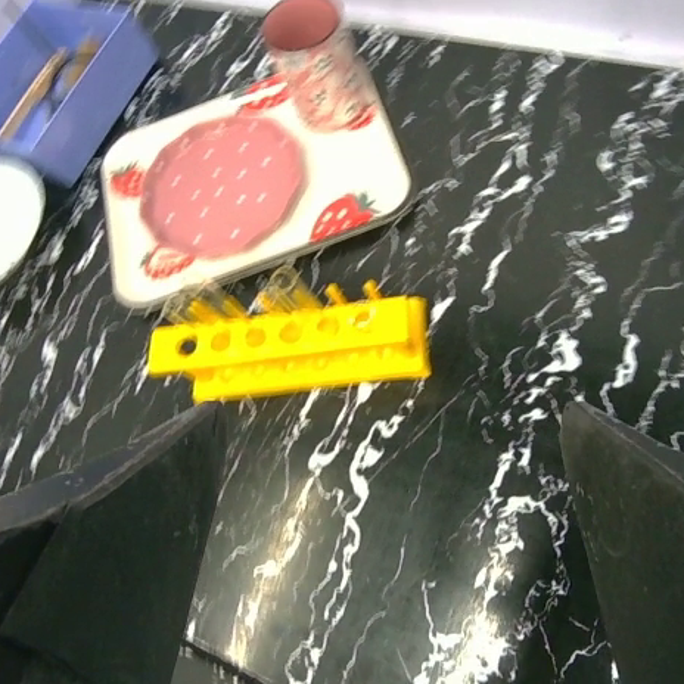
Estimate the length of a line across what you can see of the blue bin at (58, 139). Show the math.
Real span ≈ 23.8 cm
Edge pixels: (5, 154), (105, 4)
Span in pixels = sqrt((105 - 5)^2 + (154 - 4)^2) = 180 px
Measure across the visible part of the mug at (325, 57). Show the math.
Real span ≈ 8.0 cm
Edge pixels: (284, 75), (353, 46)
Span in pixels = sqrt((353 - 284)^2 + (75 - 46)^2) = 75 px
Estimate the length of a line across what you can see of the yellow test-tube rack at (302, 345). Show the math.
Real span ≈ 25.1 cm
Edge pixels: (149, 352), (427, 320)
Span in pixels = sqrt((427 - 149)^2 + (352 - 320)^2) = 280 px
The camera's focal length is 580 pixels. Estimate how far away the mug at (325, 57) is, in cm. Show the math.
Depth = focal length * real span / span in pixels = 580 * 8.0 / 75 = 61.9 cm
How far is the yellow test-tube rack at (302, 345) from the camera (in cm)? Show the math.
Depth = focal length * real span / span in pixels = 580 * 25.1 / 280 = 52.0 cm
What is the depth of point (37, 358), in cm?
63.6
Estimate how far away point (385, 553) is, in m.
0.489
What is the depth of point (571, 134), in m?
0.615
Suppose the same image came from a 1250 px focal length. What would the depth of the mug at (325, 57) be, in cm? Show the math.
Depth = focal length * real span / span in pixels = 1250 * 8.0 / 75 = 133.3 cm
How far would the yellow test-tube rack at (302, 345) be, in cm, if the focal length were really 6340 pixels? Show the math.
Depth = focal length * real span / span in pixels = 6340 * 25.1 / 280 = 568.3 cm
